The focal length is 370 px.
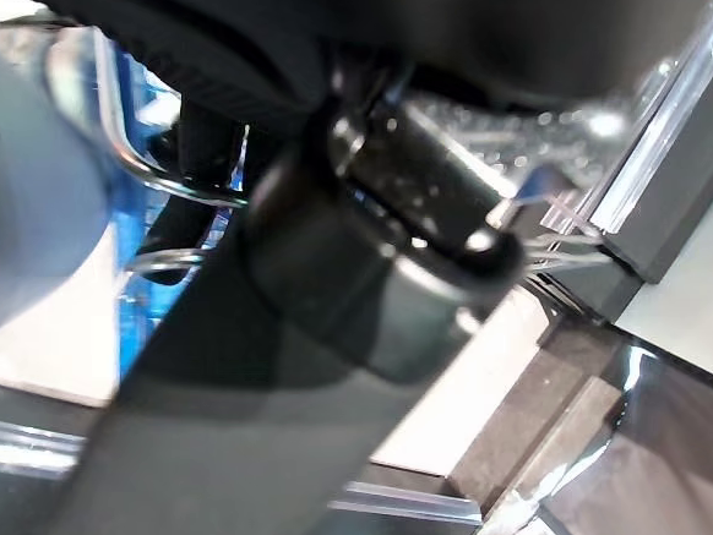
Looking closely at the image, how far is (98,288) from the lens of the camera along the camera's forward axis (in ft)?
1.77

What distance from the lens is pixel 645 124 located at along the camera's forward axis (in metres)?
0.68

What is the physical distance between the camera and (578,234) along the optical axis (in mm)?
701

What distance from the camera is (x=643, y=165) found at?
0.68 metres

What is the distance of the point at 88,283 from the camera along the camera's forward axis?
53.0 centimetres

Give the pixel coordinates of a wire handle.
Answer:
(115, 147)

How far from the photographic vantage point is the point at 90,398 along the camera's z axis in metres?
0.58
